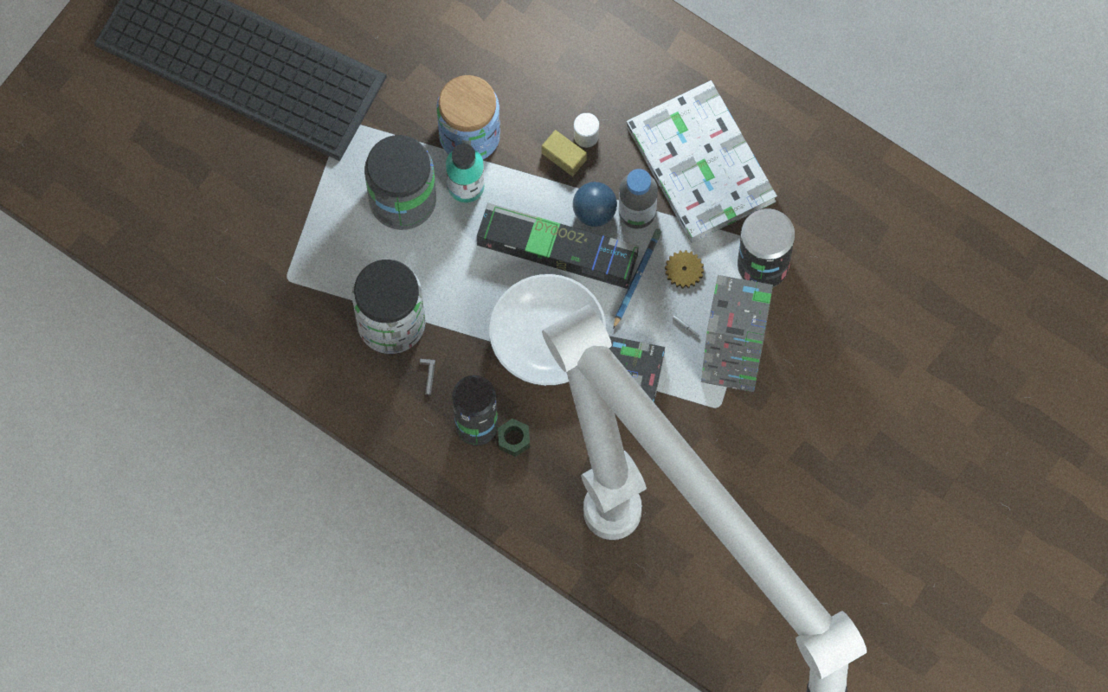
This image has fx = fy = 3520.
Taking depth into account, the nut at [508, 428] and the jar at [400, 182] are 33 cm apart.
The jar at [400, 182] has a width of 8 cm.
The nut has a depth from the camera of 438 cm.
The estimated depth of the cylinder at [586, 130] from the camera is 447 cm.
